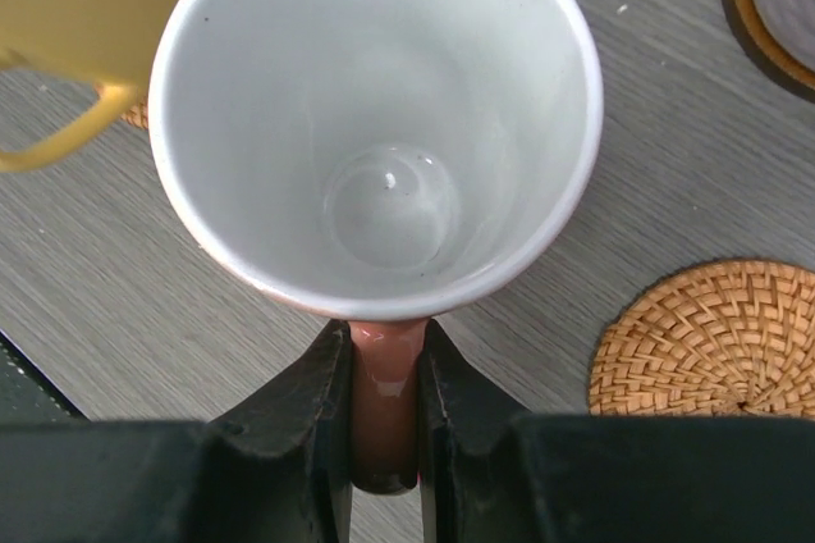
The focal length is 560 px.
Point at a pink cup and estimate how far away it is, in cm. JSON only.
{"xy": [374, 115], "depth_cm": 15.5}
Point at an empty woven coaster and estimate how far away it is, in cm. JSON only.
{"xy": [758, 357], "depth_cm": 19.6}
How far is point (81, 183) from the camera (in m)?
0.273
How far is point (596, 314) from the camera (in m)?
0.214
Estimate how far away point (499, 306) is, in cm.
22.3
